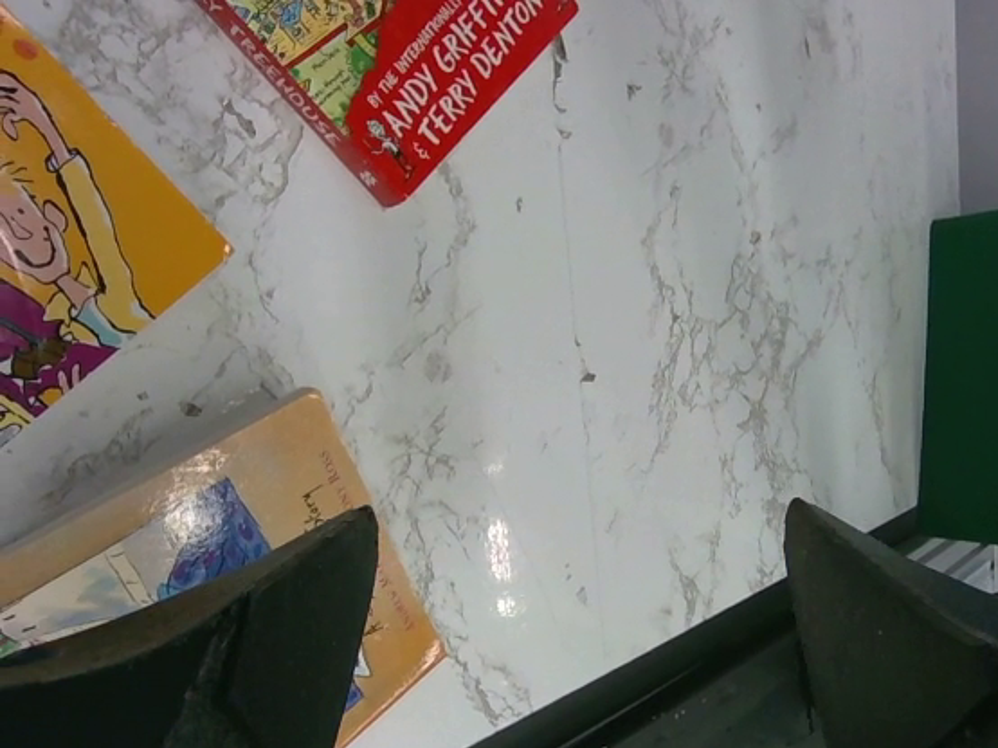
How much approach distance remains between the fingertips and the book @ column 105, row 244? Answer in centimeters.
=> about 8.4 cm
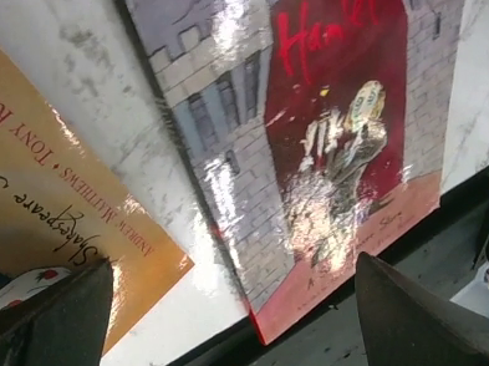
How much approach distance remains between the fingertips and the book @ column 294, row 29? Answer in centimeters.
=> about 5.5 cm
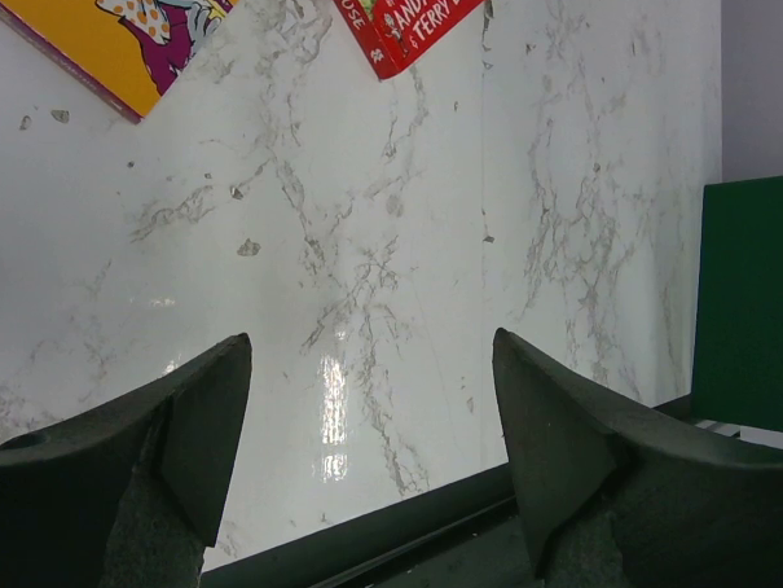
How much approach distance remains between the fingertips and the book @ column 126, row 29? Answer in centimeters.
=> about 10.4 cm
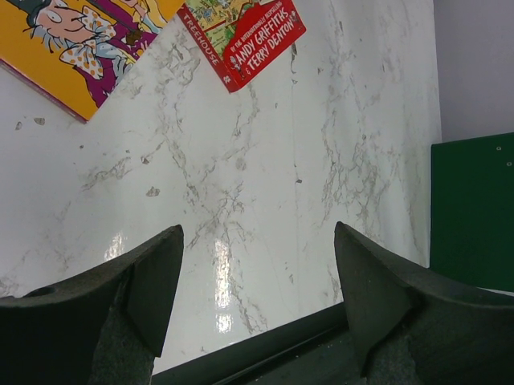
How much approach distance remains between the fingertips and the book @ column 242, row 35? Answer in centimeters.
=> about 22.0 cm
